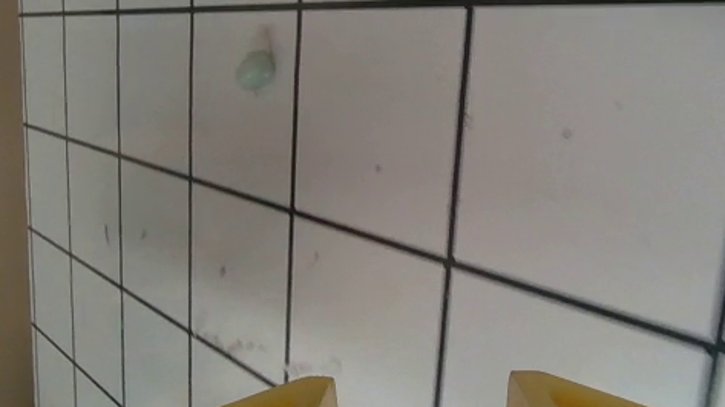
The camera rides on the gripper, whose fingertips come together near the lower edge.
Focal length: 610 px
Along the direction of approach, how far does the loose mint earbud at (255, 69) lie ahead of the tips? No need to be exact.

about 23 centimeters

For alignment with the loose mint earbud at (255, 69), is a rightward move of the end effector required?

no

